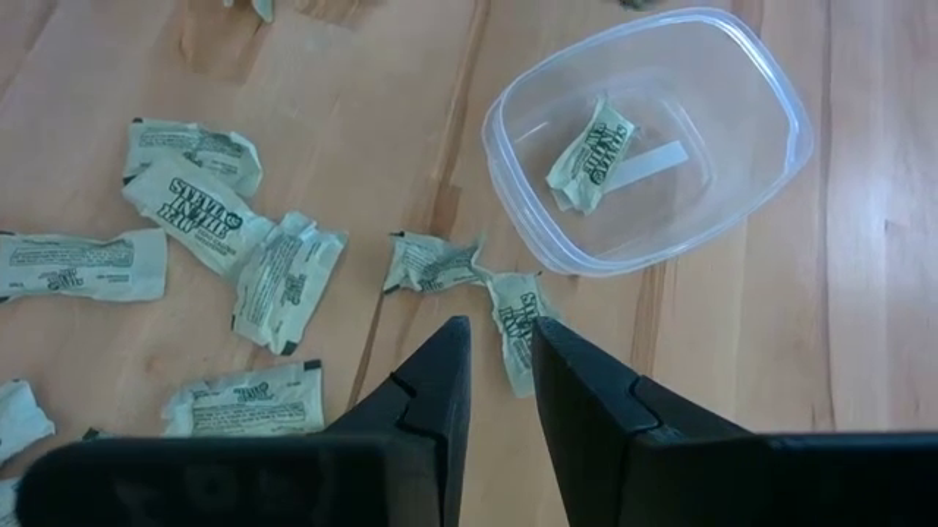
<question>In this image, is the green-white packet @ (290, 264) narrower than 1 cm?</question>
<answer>no</answer>
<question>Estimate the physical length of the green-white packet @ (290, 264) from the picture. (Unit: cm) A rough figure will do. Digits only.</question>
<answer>5</answer>
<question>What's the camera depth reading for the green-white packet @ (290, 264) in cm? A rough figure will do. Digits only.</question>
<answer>19</answer>
